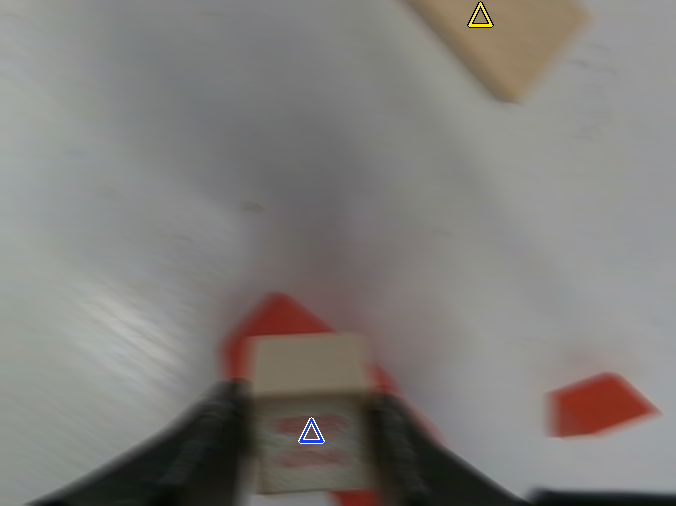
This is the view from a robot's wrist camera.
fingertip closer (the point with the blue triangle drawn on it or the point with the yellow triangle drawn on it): The point with the blue triangle drawn on it
